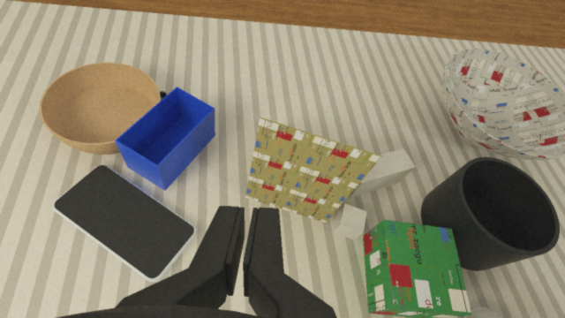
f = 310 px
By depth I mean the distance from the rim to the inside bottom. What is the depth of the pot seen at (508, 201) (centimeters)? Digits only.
8

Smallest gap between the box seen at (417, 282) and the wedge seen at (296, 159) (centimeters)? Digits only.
5

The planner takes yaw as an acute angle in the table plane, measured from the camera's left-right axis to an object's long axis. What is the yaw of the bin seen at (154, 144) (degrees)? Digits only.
61

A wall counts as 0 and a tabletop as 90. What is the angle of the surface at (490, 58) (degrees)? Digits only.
25

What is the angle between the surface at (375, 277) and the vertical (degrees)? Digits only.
0

